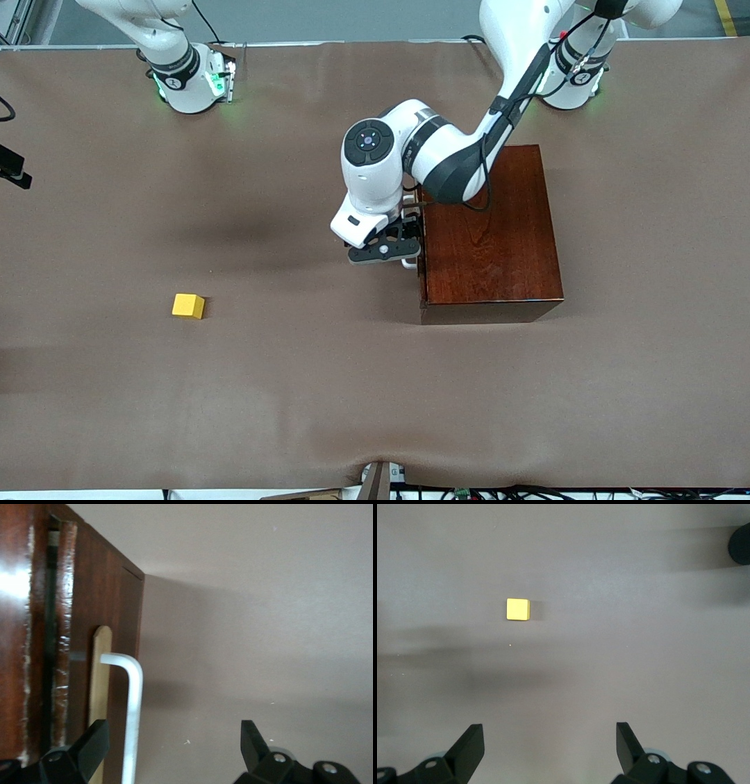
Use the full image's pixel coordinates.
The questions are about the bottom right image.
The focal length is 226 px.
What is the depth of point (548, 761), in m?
0.65
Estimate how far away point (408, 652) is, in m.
0.61
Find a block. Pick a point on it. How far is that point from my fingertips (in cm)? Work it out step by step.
Where the fingertips would meet: pixel (550, 727), depth ≈ 16.4 cm
Block: pixel (517, 609), depth ≈ 54.1 cm
Forward = object depth - fingertip depth = 54.1 - 16.4 = 37.7 cm
Right of the fingertips ≈ -10.2 cm
Down from the fingertips ≈ -14.5 cm
Straight-line distance = √(forward² + right² + down²) = √(37.7² + (-10.2)² + (-14.5)²) = 41.7 cm
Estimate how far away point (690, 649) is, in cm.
59.2
